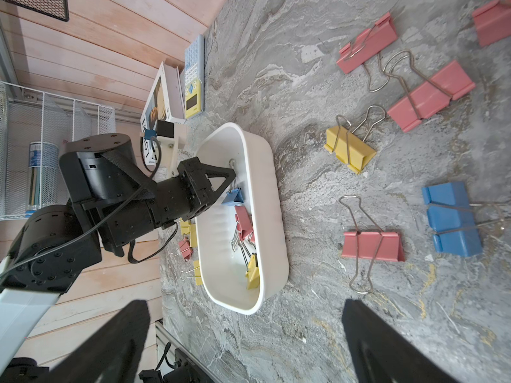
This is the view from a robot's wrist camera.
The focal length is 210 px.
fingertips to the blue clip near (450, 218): 171 millimetres
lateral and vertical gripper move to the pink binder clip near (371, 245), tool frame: 120 millimetres right / 52 millimetres down
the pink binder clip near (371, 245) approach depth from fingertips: 103 millimetres
